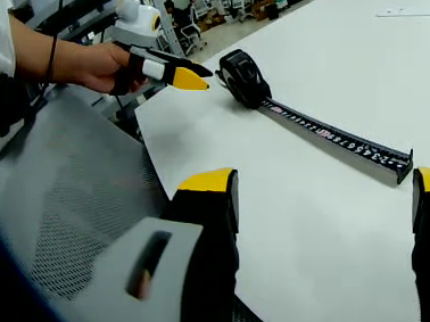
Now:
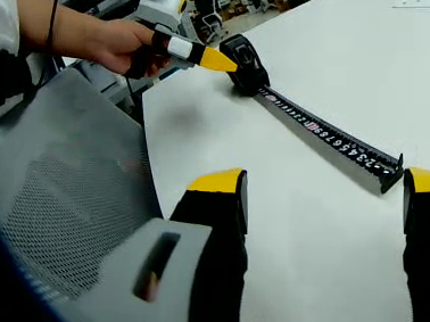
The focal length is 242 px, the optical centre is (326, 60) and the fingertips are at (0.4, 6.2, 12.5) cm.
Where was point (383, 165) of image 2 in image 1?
[396, 160]
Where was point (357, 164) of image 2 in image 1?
[373, 162]
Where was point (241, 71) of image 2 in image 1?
[244, 85]
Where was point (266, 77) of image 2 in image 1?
[268, 90]
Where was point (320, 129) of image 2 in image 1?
[332, 135]
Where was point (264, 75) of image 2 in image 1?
[266, 88]
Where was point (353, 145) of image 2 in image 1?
[366, 146]
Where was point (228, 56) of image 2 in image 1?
[226, 71]
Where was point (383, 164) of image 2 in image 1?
[396, 159]
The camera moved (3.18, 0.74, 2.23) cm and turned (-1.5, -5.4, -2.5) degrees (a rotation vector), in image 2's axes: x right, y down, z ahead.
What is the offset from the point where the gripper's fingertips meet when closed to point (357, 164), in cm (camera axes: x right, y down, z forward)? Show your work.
Same point in image 1: (373, 162)
Lens distortion: significant, but it mostly cancels in the depth
With the camera's turn undone = (373, 162) rotated by (1.5, 5.4, 2.5) degrees = (392, 159)
Parallax in x = 392 - 357 = 35 px
Pixels from centre = 392 - 326 = 66 px
Depth = (focal length · move right - pixels from centre · move ahead) / parallax = (242 · 3.18 - 66 · 2.23) / 35 = (769.56 - 147.18) / 35 = 622.38 / 35 = 17.8 cm
Right of the camera ≈ 2.5 cm
Down from the camera ≈ 8.3 cm
From the fingertips = (right, down, depth) - fingertips = (2.5, 8.3, 17.8) - (0.4, 6.2, 12.5) = (2.1, 2.1, 5.3) cm
If I closed now, would that point be between the fingertips? no
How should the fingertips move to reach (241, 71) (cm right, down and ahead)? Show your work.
Same point in image 1: (244, 85)
Lens distortion: small
With the camera's turn undone = (244, 85) rotated by (1.5, 5.4, 2.5) degrees = (268, 75)
Parallax in x = 268 - 241 = 27 px
Pixels from centre = 268 - 326 = -58 px
Depth = (focal length · move right - pixels from centre · move ahead) / parallax = (242 · 3.18 - (-58) · 2.23) / 27 = (769.56 - (-129.34)) / 27 = 898.9 / 27 = 33.3 cm
Right of the camera ≈ -12.2 cm
Down from the camera ≈ 1.6 cm
From the fingertips = (right, down, depth) - fingertips = (-12.2, 1.6, 33.3) - (0.4, 6.2, 12.5) = (-12.6, -4.6, 20.8) cm
If I closed now, would that point be between the fingertips? no
